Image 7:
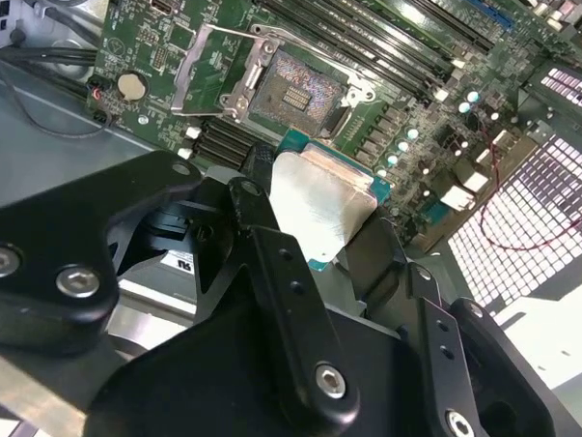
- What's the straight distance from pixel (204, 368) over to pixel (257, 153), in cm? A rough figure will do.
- 9 cm
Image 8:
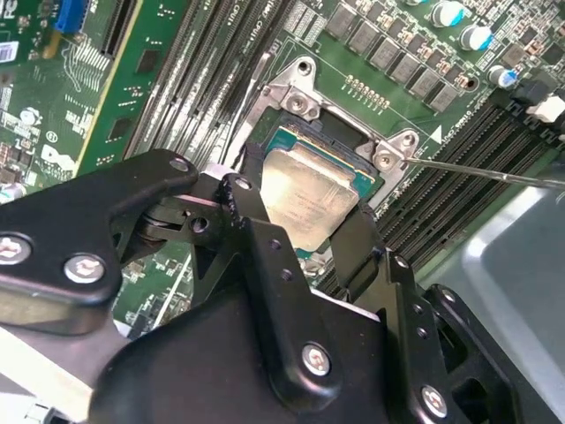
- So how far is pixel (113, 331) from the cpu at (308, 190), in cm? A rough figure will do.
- 9 cm
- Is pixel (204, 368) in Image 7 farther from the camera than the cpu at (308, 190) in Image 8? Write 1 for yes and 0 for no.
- 0
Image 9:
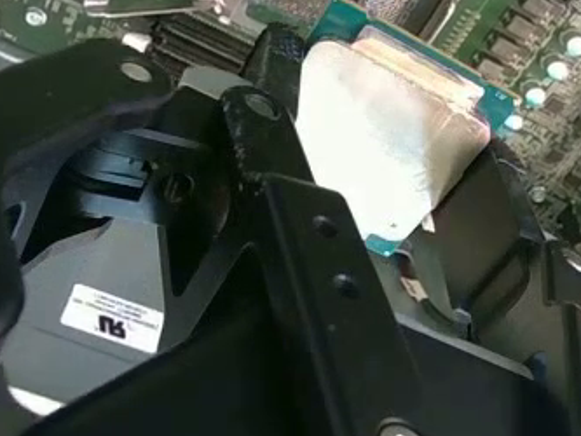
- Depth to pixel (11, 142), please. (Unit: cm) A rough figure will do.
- 8 cm
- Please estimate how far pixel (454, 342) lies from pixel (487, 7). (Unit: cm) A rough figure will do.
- 20 cm
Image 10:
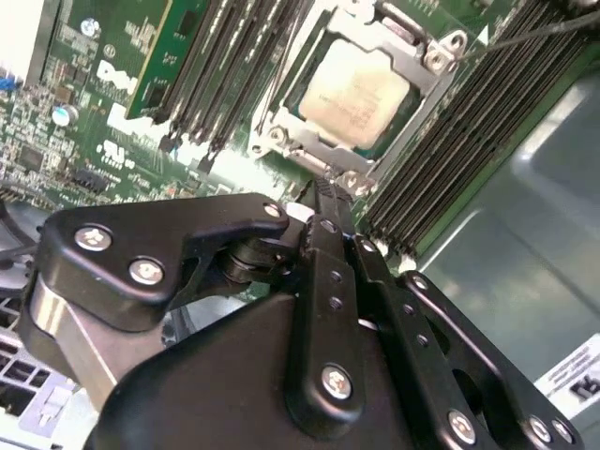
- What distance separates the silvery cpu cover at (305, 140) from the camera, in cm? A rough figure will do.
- 19 cm
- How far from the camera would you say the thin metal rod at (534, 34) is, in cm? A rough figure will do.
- 17 cm
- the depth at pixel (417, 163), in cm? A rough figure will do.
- 20 cm
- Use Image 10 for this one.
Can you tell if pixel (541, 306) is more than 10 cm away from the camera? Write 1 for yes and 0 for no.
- 1
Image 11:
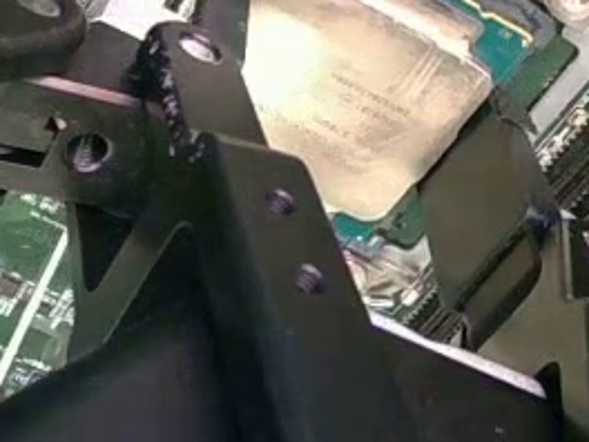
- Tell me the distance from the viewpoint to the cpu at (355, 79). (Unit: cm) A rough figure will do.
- 14 cm
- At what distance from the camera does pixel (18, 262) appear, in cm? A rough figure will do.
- 19 cm
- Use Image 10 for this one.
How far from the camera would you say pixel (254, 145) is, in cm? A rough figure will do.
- 20 cm
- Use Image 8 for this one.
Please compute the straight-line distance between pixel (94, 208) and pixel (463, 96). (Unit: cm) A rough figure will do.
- 14 cm
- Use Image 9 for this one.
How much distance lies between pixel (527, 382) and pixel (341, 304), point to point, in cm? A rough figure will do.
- 3 cm
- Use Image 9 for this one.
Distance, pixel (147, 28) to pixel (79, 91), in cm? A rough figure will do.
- 18 cm
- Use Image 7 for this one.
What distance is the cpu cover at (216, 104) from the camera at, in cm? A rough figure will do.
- 30 cm
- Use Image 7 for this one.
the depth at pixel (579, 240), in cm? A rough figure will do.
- 22 cm
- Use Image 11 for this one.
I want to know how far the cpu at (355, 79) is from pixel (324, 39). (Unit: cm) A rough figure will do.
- 1 cm
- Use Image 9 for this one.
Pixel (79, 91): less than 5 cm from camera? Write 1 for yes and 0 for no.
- 0
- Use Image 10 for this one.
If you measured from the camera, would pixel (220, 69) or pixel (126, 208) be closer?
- pixel (126, 208)
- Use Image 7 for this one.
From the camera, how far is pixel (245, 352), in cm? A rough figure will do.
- 7 cm
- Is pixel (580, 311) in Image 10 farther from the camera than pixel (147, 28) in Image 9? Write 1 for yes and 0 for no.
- 0
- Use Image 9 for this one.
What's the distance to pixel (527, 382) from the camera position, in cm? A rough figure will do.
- 9 cm
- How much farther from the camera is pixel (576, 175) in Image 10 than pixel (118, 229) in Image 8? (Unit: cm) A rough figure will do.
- 8 cm
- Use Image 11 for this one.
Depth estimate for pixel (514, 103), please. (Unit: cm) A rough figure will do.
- 15 cm
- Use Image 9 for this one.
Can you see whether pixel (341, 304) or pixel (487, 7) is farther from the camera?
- pixel (487, 7)
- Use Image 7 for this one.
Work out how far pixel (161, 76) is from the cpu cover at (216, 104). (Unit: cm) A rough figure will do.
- 4 cm
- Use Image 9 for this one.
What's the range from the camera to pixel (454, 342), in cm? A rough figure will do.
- 9 cm
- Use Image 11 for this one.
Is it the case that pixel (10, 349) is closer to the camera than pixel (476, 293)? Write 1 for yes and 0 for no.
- 0
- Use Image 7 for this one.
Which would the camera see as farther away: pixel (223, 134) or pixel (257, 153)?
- pixel (223, 134)
